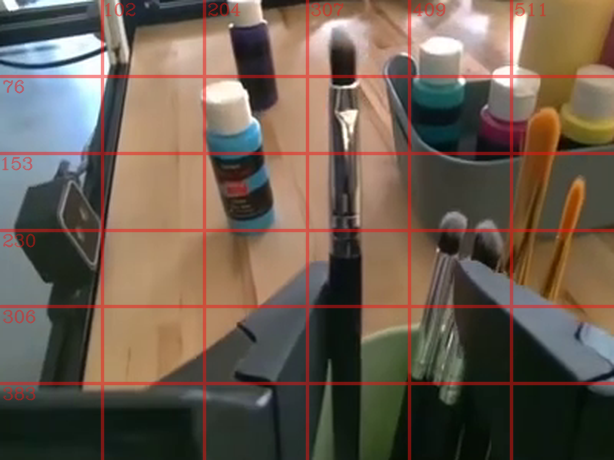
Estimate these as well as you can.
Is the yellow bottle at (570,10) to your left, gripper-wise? No
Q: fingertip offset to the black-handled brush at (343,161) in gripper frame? Left by 1.3 centimetres, up by 2.8 centimetres and back by 0.5 centimetres
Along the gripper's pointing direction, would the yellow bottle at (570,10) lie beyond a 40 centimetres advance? No
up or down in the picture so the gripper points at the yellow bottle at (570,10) Up
